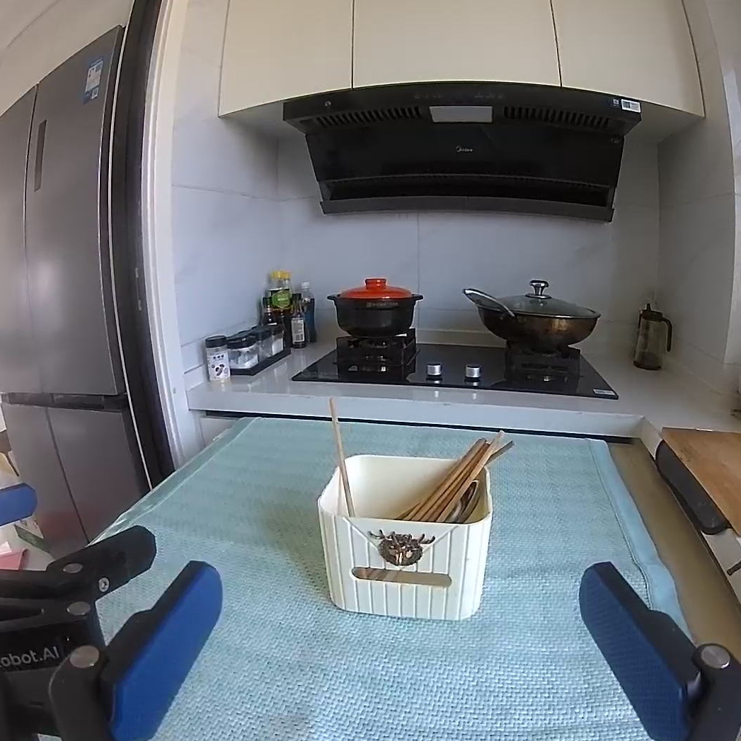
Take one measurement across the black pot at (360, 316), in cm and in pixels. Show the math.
Physical size ≈ 20.0 cm
Edge pixels: (337, 316), (413, 316)
Size in pixels = 413 − 337 = 76 px
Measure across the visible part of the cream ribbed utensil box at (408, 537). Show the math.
Physical size ≈ 15.5 cm
Edge pixels: (321, 533), (487, 541)
Size in pixels = √((487 − 321)² + (541 − 533)²) = 166 px
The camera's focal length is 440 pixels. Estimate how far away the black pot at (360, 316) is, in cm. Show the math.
Depth = focal length × physical size / size in pixels = 440 × 20.0 / 76 = 115.8 cm
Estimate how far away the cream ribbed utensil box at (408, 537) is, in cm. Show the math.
Depth = focal length × physical size / size in pixels = 440 × 15.5 / 166 = 41.1 cm
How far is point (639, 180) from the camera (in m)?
1.05
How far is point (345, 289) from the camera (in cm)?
138.4
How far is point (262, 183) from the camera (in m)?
1.18
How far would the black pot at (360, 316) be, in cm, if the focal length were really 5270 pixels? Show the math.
Depth = focal length × physical size / size in pixels = 5270 × 20.0 / 76 = 1386.8 cm
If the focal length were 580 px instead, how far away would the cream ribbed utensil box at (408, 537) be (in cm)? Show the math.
Depth = focal length × physical size / size in pixels = 580 × 15.5 / 166 = 54.2 cm
